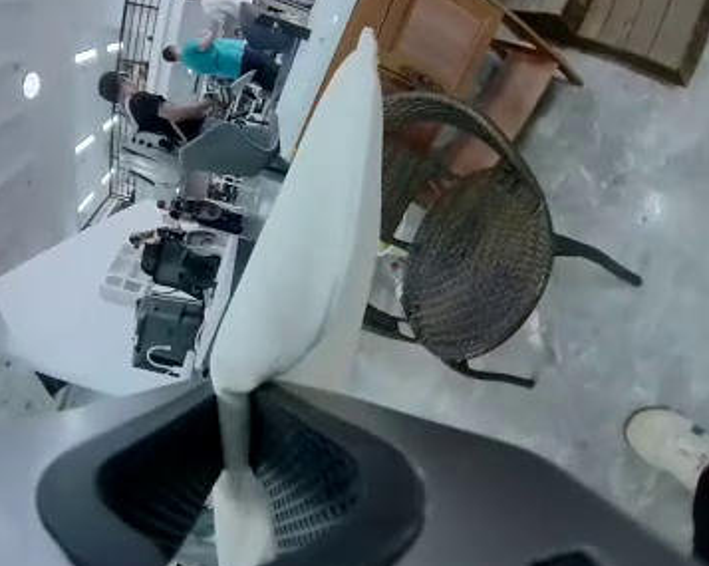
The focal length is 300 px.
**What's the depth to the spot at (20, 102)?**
2.42 m

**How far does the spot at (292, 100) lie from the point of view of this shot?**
0.82 m

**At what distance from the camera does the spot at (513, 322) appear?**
0.55 m

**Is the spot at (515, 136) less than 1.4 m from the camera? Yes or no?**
yes

